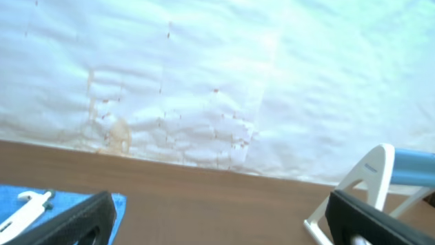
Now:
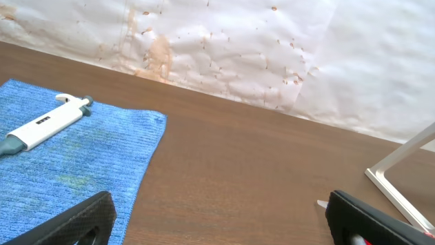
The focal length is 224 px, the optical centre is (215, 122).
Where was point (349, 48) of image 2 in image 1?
[281, 116]
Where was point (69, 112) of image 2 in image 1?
[31, 211]
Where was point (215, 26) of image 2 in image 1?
[168, 107]
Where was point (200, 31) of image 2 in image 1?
[155, 112]
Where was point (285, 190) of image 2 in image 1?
out of view
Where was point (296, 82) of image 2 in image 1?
[242, 146]
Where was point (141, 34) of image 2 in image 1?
[102, 118]
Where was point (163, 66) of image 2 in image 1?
[123, 143]
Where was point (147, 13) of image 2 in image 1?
[106, 101]
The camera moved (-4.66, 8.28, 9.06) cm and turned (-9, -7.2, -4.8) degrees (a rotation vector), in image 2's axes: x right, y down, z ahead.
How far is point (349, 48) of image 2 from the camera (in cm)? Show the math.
Same point in image 1: (281, 116)
Lens distortion: small
Corrected for the turn = (281, 116) rotated by (9, 7.2, 4.8) degrees = (316, 86)
Shift in y = 86 - 48 = 38 px
Pixels from centre = 86 - 122 = -36 px
Depth = (focal length * move down - pixels from centre * move ahead) / shift = (224 * 8.28 - (-36) * 9.06) / 38 = (1854.72 - (-326.16)) / 38 = 2180.88 / 38 = 57.4 cm
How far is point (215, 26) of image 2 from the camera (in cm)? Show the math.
Same point in image 1: (168, 107)
Lens distortion: small
Corrected for the turn = (168, 107) rotated by (9, 7.2, 4.8) degrees = (199, 69)
Shift in y = 69 - 26 = 43 px
Pixels from centre = 69 - 122 = -53 px
Depth = (focal length * move down - pixels from centre * move ahead) / shift = (224 * 8.28 - (-53) * 9.06) / 43 = (1854.72 - (-480.18)) / 43 = 2334.9 / 43 = 54.3 cm
